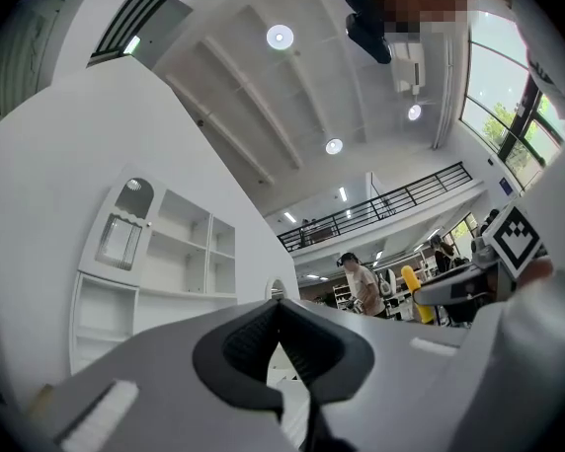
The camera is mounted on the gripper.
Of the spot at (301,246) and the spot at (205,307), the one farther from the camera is the spot at (301,246).
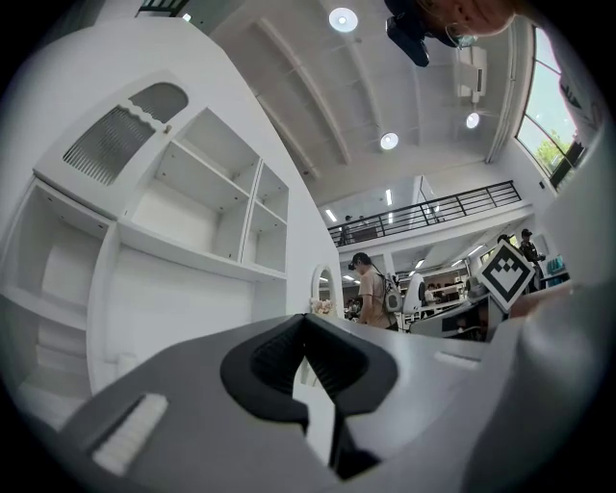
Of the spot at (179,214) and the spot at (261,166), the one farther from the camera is the spot at (261,166).
